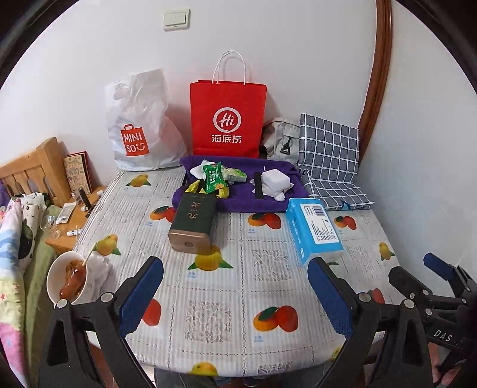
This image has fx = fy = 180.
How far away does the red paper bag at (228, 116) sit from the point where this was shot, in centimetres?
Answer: 50.8
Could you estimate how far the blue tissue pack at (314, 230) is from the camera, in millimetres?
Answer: 359
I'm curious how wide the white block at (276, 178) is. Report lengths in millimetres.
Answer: 54
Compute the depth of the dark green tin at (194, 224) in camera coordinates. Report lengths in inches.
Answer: 13.4
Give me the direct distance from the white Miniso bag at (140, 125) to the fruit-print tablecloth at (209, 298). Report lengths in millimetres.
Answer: 456
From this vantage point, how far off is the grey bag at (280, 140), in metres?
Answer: 0.587
